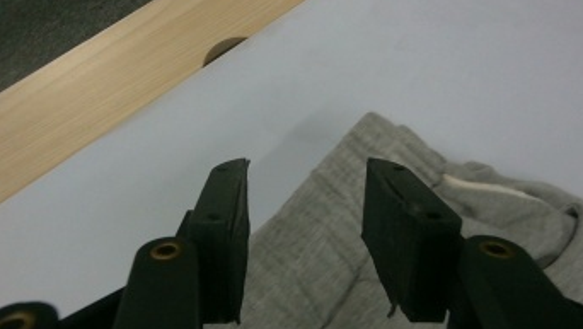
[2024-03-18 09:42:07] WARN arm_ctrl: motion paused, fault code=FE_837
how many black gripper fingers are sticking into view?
two gripper fingers
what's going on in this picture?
a black two-fingered gripper is held over a piece of grey cloth lying on a white surface, with a light wooden edge at the upper left.
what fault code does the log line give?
the fault code in the log is FE_837.
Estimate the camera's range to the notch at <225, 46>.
About 10.1 inches.
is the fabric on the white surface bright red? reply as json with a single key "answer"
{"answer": "no"}
